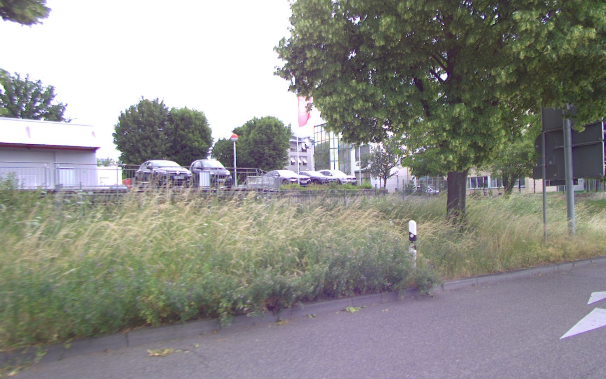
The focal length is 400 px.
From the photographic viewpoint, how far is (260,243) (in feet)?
18.2

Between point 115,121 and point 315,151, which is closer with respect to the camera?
point 115,121

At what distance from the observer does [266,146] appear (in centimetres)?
5208

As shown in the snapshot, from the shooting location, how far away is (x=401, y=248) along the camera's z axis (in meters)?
6.38

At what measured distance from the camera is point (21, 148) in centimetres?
3342

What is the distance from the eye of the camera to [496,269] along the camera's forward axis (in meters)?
8.35

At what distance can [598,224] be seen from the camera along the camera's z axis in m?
14.7

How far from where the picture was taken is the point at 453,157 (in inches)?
324

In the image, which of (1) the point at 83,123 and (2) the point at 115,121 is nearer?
(1) the point at 83,123

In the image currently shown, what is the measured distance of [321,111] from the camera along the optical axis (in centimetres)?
918

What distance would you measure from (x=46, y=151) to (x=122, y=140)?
66.6 feet

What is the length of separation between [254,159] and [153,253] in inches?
1878

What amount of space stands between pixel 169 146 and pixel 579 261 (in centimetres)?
5628

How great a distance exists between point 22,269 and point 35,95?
2115 inches

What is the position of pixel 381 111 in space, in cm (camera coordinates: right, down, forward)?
(178, -170, 911)

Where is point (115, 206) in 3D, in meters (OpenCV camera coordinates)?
(-3.55, 0.31, 7.64)

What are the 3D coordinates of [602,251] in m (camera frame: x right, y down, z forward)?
(8.22, 1.63, 10.97)

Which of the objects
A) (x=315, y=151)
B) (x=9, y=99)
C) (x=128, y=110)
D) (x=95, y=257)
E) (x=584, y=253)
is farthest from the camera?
(x=315, y=151)

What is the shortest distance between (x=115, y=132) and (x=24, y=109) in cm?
1073

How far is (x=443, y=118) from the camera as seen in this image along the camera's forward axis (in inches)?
339

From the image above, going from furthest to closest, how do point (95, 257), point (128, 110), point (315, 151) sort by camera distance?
point (315, 151), point (128, 110), point (95, 257)

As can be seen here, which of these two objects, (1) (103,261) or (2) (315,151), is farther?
(2) (315,151)

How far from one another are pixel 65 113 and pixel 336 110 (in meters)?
54.7
